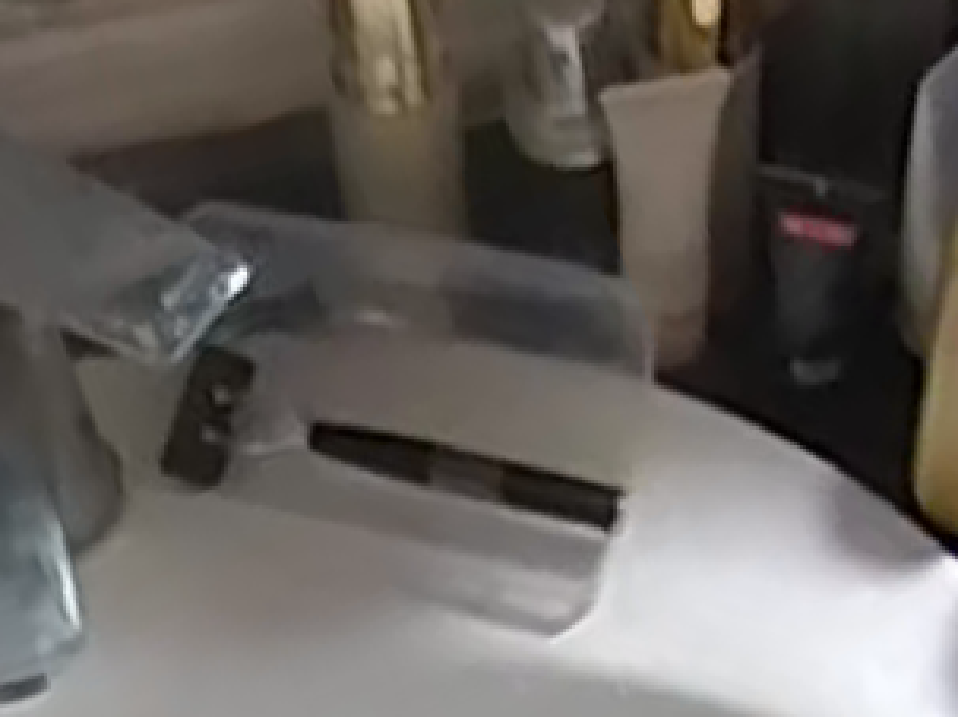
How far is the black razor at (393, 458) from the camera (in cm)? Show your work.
Edges: (178, 397), (609, 539)
True size across the view ≈ 13.6 cm
Size in the image = √((609 - 178)² + (539 - 397)²) = 454 px
Focal length ≈ 2370 px
Distance from the camera = focal length × true size / size in the image = 2370 × 13.6 / 454 = 71.0 cm
